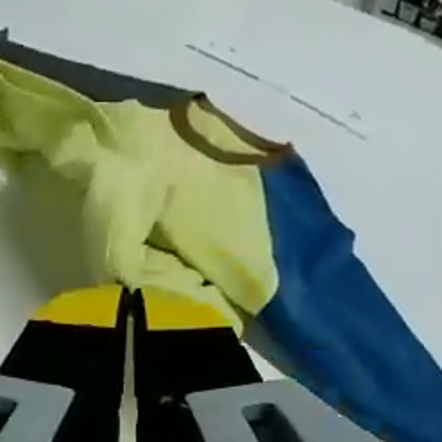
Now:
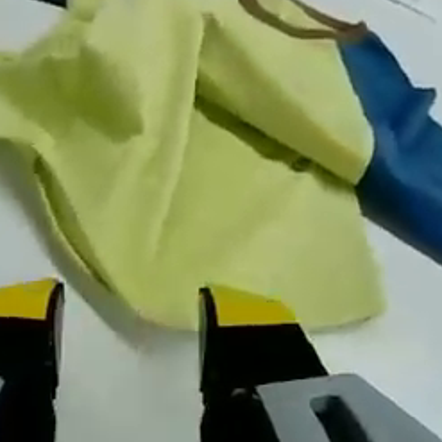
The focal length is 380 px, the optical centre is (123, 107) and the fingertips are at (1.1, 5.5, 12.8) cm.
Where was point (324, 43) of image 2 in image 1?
[247, 170]
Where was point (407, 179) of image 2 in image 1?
[303, 322]
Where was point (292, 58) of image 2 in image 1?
[214, 185]
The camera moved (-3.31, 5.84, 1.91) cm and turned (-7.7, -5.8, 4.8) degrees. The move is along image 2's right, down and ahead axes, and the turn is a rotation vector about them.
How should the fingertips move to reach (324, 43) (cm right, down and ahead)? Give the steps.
Same point in image 1: (247, 170)
Lens distortion: too large to triangulate
Estimated depth ≈ 27.3 cm
Right of the camera ≈ 16.2 cm
Down from the camera ≈ -5.2 cm
Offset = (right, down, depth) − fingertips = (16.2, -5.2, 27.3) − (1.1, 5.5, 12.8) = (15.1, -10.7, 14.5) cm
Between the fingers? no
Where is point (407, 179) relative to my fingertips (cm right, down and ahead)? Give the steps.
Same point in image 1: (303, 322)
Lens distortion: too large to triangulate
Estimated depth ≈ 15.8 cm
Right of the camera ≈ 15.0 cm
Down from the camera ≈ 3.8 cm
Offset = (right, down, depth) − fingertips = (15.0, 3.8, 15.8) − (1.1, 5.5, 12.8) = (13.9, -1.7, 3.0) cm
Between the fingers? no
